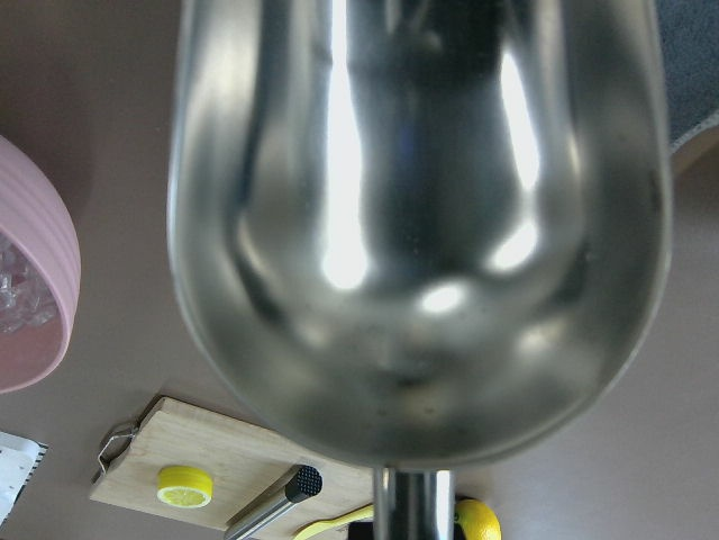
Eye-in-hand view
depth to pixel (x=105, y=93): 30.0cm
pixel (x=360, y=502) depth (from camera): 63.1cm
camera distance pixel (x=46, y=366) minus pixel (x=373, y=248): 18.6cm
